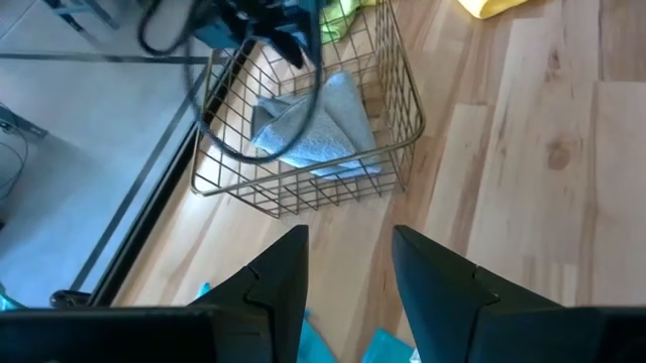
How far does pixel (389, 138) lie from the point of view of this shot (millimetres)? about 407 millimetres
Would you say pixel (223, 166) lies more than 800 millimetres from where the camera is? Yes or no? no
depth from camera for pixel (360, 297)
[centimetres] about 33.0 centimetres
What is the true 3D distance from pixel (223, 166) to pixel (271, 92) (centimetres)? about 14.2 centimetres
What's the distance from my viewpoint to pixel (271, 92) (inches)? about 20.4 inches
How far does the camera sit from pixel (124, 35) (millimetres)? about 2911 millimetres
